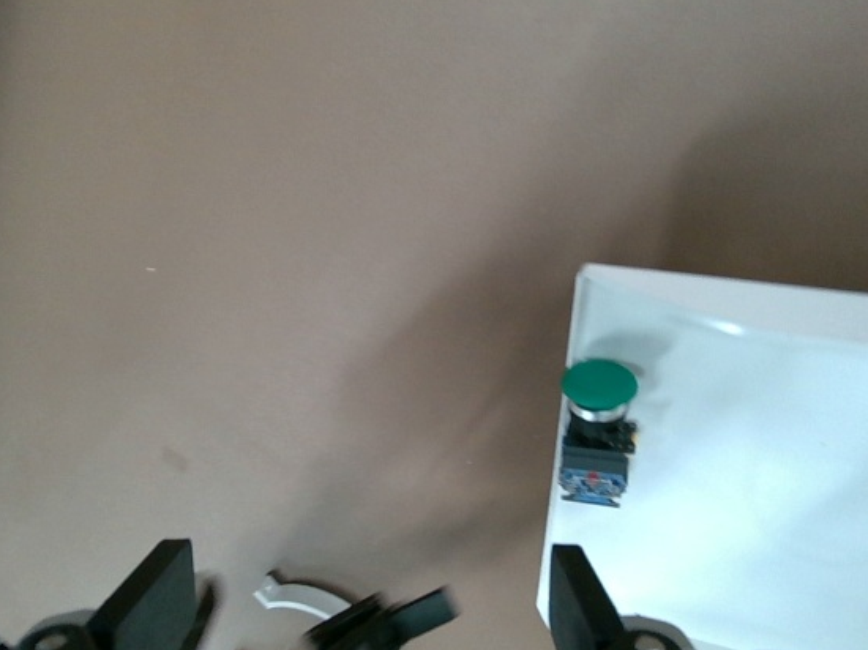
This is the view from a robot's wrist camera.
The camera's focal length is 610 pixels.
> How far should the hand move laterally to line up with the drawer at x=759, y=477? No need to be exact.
right: 8 inches
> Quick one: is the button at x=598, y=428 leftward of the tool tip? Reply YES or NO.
NO
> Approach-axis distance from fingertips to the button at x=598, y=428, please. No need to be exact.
6 inches
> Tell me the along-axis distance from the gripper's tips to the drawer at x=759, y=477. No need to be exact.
6 inches
